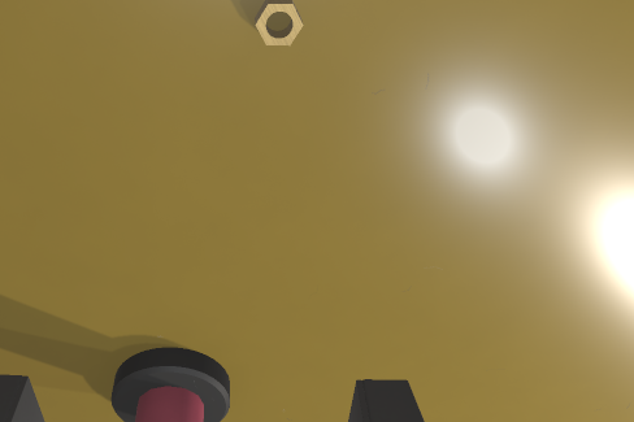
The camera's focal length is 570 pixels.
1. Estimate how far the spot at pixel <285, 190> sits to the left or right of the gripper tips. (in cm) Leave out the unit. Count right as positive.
3.1
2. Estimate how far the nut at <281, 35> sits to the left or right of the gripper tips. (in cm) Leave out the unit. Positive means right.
2.5
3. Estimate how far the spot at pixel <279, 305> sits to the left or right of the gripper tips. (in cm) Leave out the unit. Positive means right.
3.2
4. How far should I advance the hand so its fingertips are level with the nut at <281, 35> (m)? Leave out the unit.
0.202
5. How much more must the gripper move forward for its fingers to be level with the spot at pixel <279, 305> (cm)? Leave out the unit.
21.1
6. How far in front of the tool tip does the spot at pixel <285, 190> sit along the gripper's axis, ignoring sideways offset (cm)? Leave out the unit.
21.0
